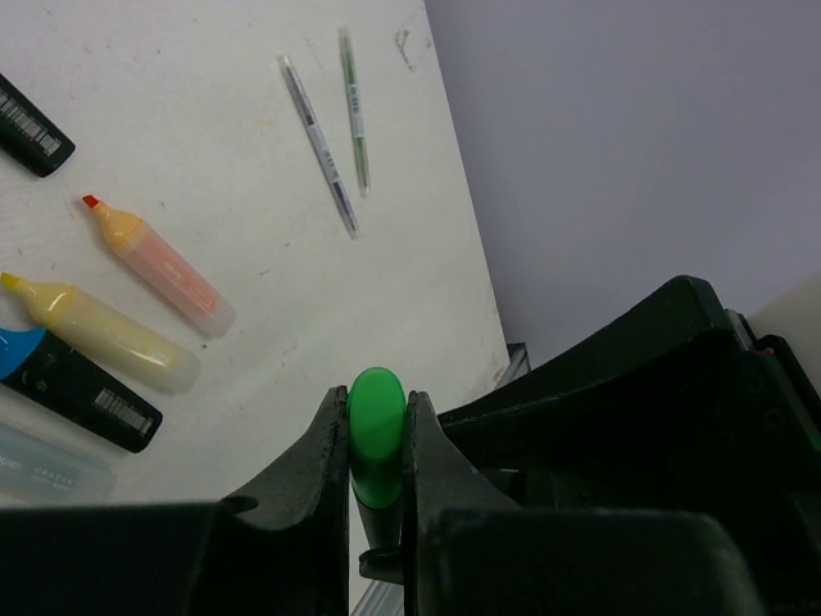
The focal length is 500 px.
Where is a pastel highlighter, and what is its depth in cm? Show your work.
Pixel: (135, 243)
Edges: (83, 197), (230, 326)
Span in the image = √((230 − 83)² + (326 − 197)²) = 196 px
Real span ≈ 10.3 cm
Distance from the camera = focal length × real span ÷ span in the image = 500 × 10.3 ÷ 196 = 26.3 cm
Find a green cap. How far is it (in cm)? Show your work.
Pixel: (377, 404)
Edges: (377, 367), (377, 508)
Span in the image = 508 − 367 = 141 px
Real span ≈ 3.7 cm
Distance from the camera = focal length × real span ÷ span in the image = 500 × 3.7 ÷ 141 = 13.1 cm
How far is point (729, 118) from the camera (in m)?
0.567
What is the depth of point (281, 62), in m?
0.383
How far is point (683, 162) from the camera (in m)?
0.604
